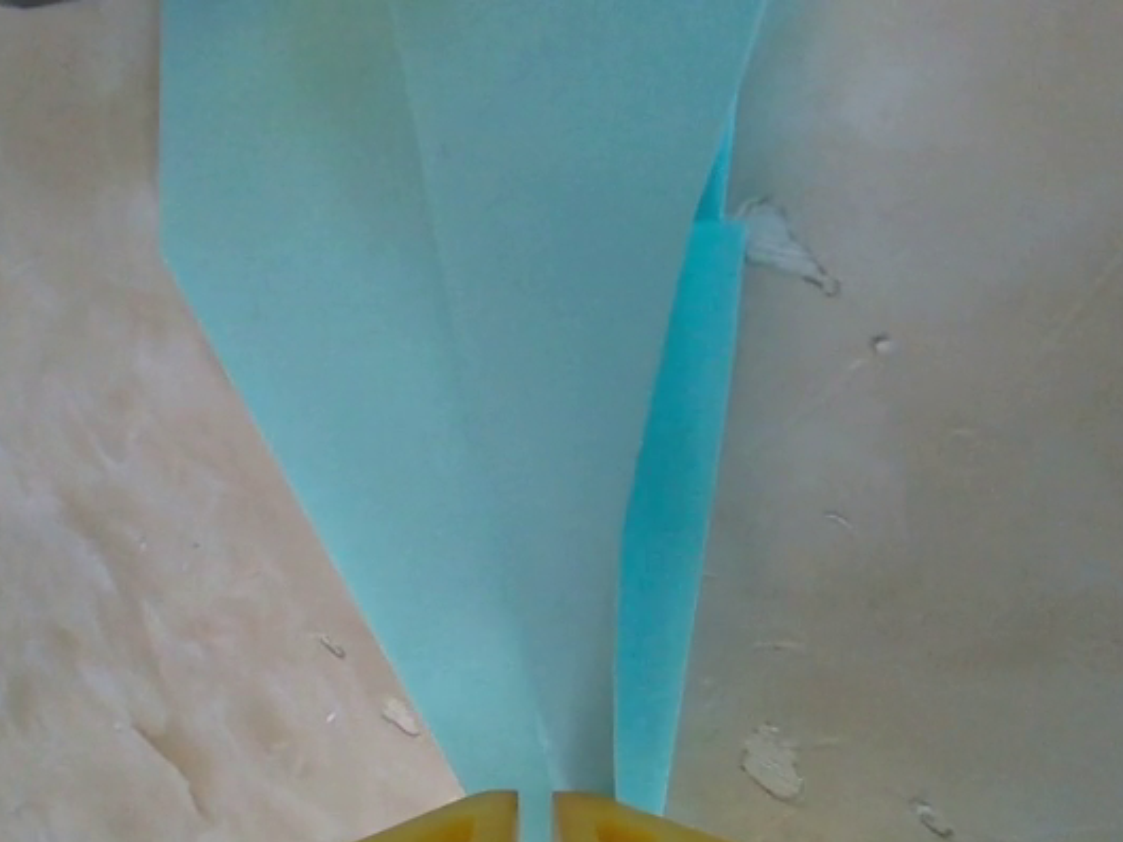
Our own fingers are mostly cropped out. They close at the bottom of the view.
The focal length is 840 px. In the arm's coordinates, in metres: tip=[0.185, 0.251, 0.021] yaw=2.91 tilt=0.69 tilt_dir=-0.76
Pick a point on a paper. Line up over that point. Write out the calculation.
Paper: at (491, 317)
Where the gripper would land: (592, 795)
Error right in the picture ≈ -0.014 m
Error up in the picture ≈ 0.058 m
Picture right, in the arm's axes = (cos(yaw), sin(yaw)) = (cos(2.91), sin(2.91)) = (-0.973, 0.230)
Picture up, in the arm's axes = (-sin(yaw), cos(yaw)) = (-0.230, -0.973)
Move = error right * picture right + error up * picture up = -0.014 * (-0.973, 0.230) + 0.058 * (-0.230, -0.973) = (0.000, -0.060) m
Goal = tip + move = (0.185, 0.251) + (0.000, -0.060) = (0.185, 0.191) m
Distance to move = sqrt(0.000^2 + (-0.060)^2) = 0.060 m
Already lined up (within 0.02 m)? 0.060 >= 0.02, so no
